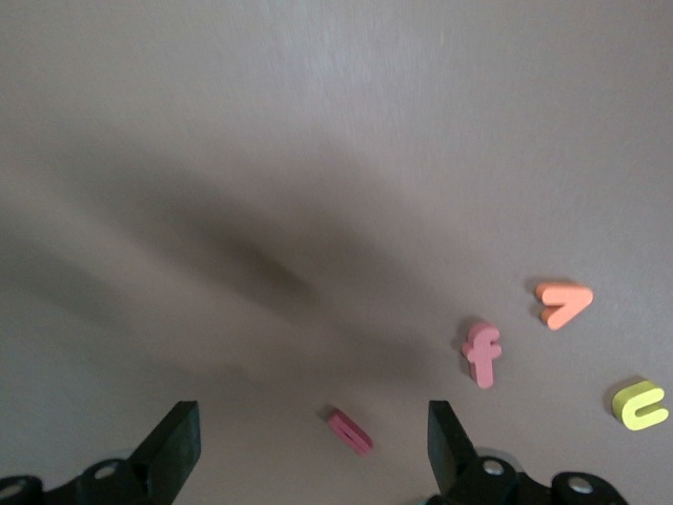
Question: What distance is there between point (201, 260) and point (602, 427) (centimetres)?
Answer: about 23.4 centimetres

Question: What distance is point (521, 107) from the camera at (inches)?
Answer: about 6.8 inches

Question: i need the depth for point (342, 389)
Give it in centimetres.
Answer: about 20.8 centimetres

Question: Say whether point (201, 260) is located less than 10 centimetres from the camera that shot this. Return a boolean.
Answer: false

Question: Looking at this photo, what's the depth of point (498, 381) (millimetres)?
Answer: about 213 millimetres

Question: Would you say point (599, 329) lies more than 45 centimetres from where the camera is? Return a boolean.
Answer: false

